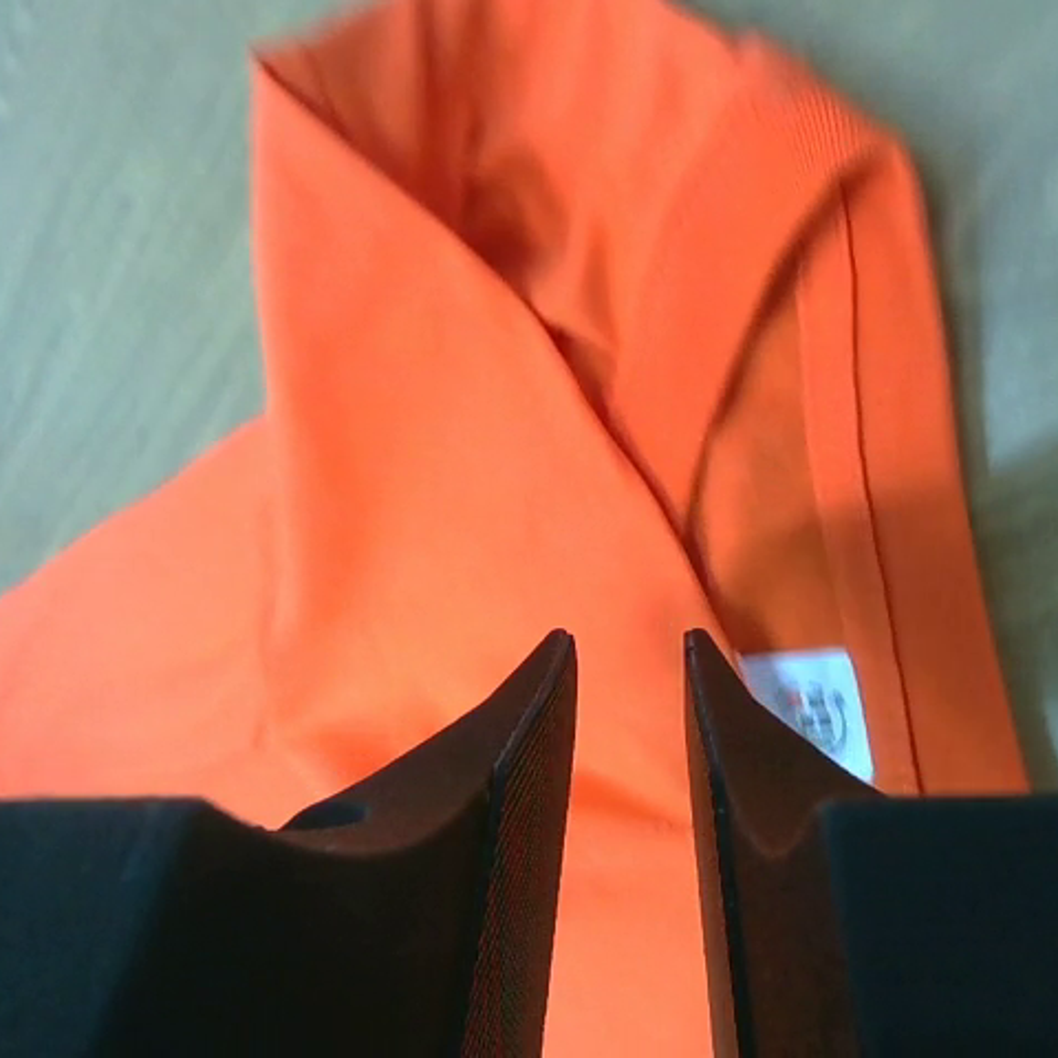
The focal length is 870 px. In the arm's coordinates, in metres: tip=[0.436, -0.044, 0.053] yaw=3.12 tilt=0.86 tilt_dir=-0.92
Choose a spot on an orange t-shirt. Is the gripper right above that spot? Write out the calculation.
Orange t-shirt: at (598, 309)
Going straight down, the gripper lands at: (721, 601)
Gap right in the picture ~ -0.021 m
Gap up in the picture ~ 0.057 m
Picture right, in the arm's axes = (cos(yaw), sin(yaw)) = (cos(3.12), sin(3.12)) = (-1.000, 0.022)
Picture up, in the arm's axes = (-sin(yaw), cos(yaw)) = (-0.022, -1.000)
Move = gap right * picture right + gap up * picture up = -0.021 * (-1.000, 0.022) + 0.057 * (-0.022, -1.000) = (0.020, -0.057) m
New position = tip + move = (0.436, -0.044) + (0.020, -0.057) = (0.456, -0.101) m
Distance to move = sqrt(0.020**2 + (-0.057)**2) = 0.060 m
Lined up (within 0.02 m)? 0.060 >= 0.02, so no
